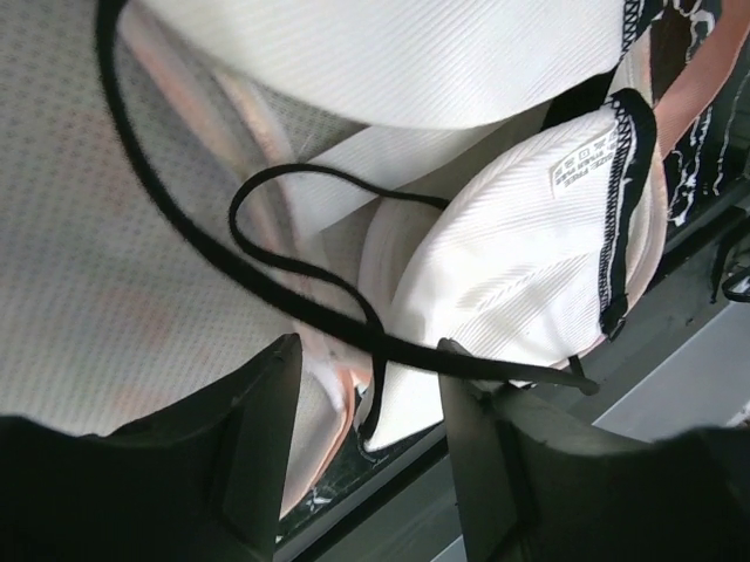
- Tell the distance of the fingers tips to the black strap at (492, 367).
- 4.8 centimetres.
